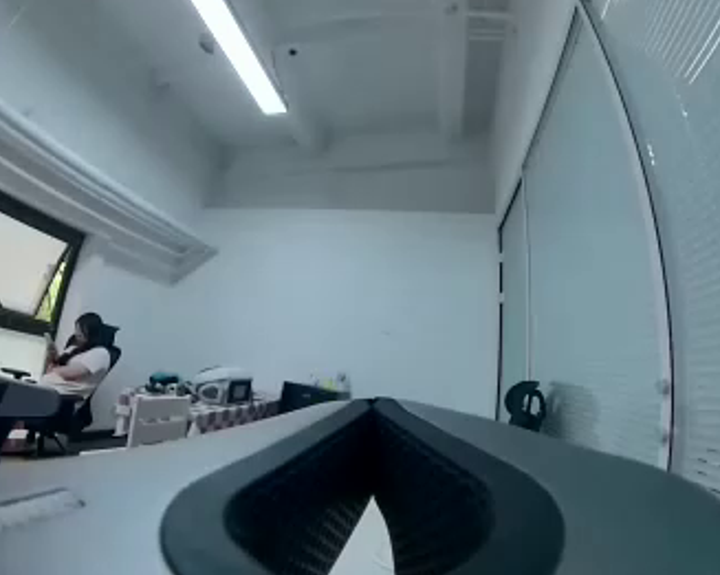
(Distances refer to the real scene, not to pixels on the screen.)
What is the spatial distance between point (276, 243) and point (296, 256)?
273 millimetres

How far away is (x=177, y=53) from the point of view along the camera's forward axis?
2.302 metres

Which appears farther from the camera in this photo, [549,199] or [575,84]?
[549,199]

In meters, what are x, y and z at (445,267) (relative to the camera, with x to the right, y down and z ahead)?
(0.742, -0.163, 2.802)

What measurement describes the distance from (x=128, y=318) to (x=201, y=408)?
1.733m

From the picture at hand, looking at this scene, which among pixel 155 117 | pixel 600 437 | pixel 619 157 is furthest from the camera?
pixel 155 117

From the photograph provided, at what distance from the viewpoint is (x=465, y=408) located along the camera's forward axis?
8.229 feet

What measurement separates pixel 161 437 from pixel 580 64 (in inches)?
97.11

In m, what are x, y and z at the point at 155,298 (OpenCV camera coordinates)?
(-2.130, 0.162, 3.201)

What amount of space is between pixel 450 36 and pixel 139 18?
254.0 cm

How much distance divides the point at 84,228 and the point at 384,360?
9.078ft

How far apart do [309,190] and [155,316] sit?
82.87 inches

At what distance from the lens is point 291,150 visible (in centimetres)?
356.2

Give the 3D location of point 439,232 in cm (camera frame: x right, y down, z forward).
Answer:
(71.4, -48.9, 288.9)

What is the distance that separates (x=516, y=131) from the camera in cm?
190.0

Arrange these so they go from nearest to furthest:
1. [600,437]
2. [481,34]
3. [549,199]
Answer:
[600,437]
[549,199]
[481,34]

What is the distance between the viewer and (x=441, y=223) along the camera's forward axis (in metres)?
2.907

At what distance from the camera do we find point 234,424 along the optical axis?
6.650 feet

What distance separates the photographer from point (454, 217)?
2888 mm

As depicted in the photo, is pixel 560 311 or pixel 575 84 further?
pixel 560 311

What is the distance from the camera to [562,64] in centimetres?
102.6

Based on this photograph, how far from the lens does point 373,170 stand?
325.8 cm
